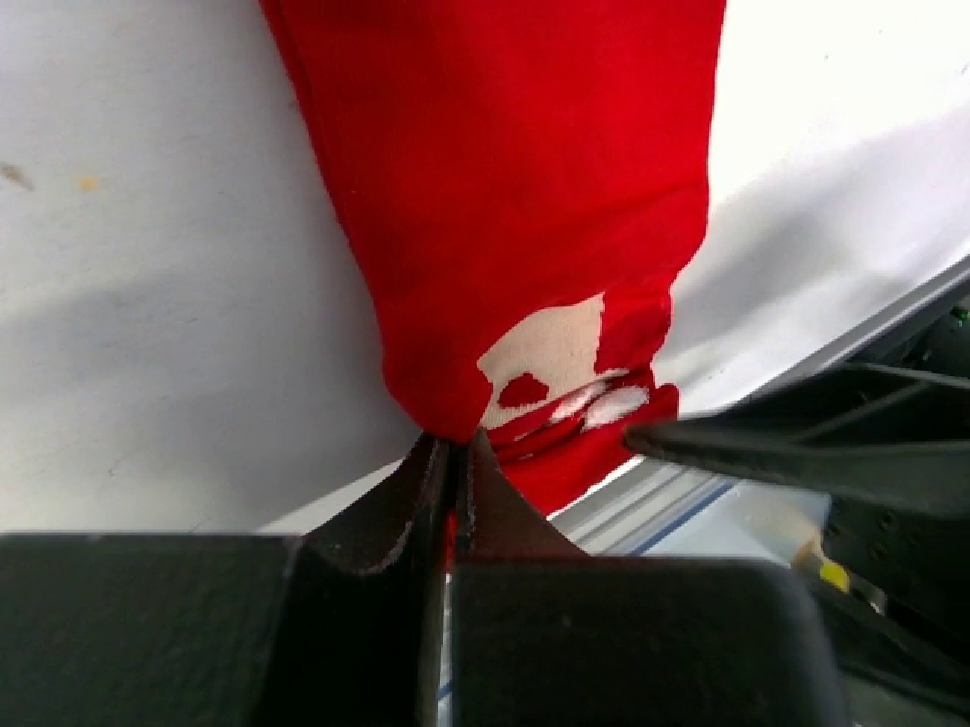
Work out how far left or right the fabric at (510, 147) is from the claw. Round it. Reply in plain English.
The lateral shift required before the jaws line up with the fabric at (510, 147) is 0.01 m to the right.
Along the approach direction, how far is the fabric at (510, 147) past the fingertips? Round it. Reply in plain English.
The gripper's remaining advance to be level with the fabric at (510, 147) is 0.02 m.
